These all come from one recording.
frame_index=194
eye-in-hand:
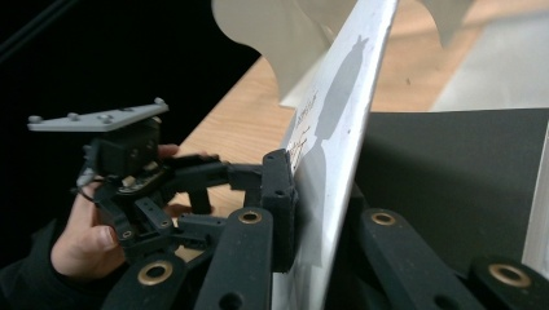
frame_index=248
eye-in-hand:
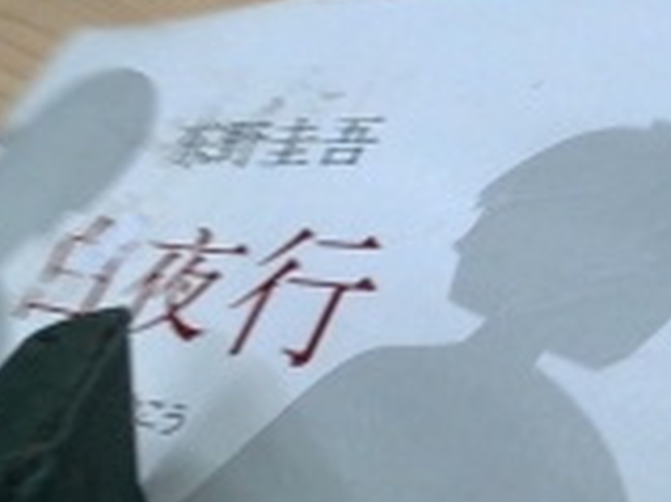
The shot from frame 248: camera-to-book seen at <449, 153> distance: 0.140 m.
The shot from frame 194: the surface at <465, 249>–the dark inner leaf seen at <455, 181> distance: 0.049 m.
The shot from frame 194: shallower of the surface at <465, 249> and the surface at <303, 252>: The surface at <303, 252>.
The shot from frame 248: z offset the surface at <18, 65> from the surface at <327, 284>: 0.183 m.
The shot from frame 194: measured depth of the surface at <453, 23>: 0.247 m.
